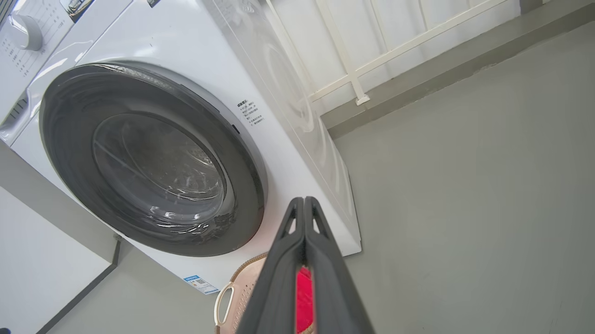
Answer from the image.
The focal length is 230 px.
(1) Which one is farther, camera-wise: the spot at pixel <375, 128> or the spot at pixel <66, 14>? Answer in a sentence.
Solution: The spot at pixel <375, 128> is deeper.
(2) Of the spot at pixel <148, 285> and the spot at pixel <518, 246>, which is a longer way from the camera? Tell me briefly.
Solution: Looks like the spot at pixel <148, 285>.
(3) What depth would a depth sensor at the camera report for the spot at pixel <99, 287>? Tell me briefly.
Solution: Depth: 64.2 in.
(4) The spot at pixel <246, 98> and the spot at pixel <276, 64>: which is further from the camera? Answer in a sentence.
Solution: That's the spot at pixel <276, 64>.
